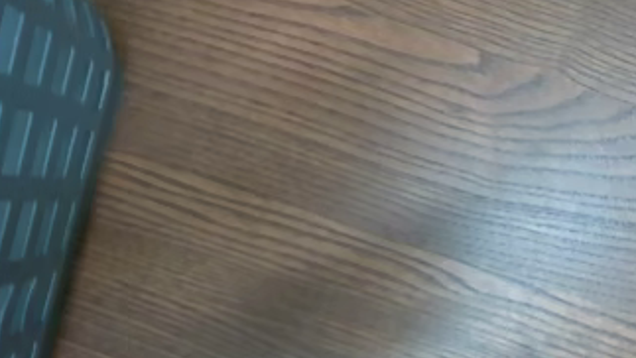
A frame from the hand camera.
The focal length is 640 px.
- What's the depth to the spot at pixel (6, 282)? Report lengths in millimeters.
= 294
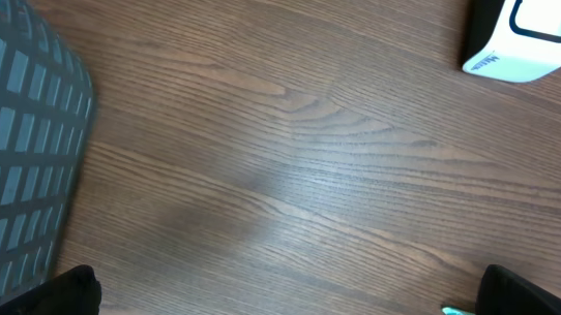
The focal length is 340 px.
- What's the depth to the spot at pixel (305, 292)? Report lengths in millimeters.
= 372
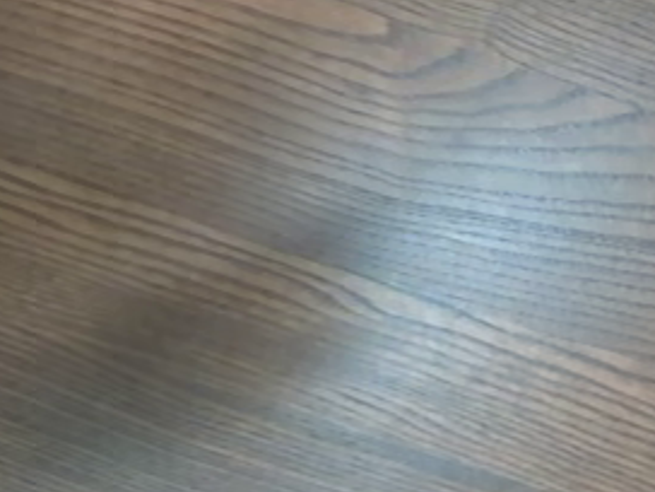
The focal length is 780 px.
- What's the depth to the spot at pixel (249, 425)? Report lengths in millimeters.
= 376
